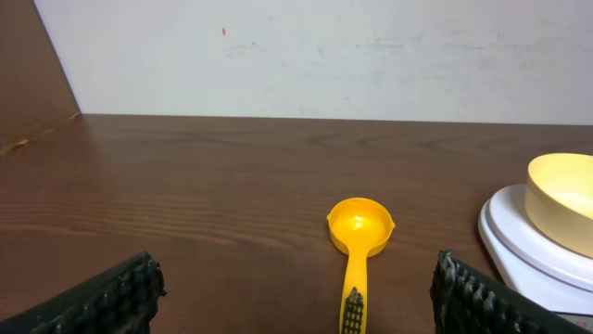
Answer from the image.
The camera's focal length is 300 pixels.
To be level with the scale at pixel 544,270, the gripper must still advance 12.1 centimeters.
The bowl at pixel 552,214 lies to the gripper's right.
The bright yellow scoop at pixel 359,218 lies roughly 24.7 centimeters from the fingertips.
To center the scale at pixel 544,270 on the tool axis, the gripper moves 21.2 centimeters to the right and 12.0 centimeters down.
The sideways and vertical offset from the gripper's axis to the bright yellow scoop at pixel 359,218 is 6.6 centimeters to the right and 12.4 centimeters down.
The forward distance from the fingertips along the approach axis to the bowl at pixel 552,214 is 14.3 centimeters.
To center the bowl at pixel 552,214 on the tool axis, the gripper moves 22.0 centimeters to the right and 7.8 centimeters down.
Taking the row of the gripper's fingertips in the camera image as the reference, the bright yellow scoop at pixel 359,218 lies above it.
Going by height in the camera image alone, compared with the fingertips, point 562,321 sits lower.
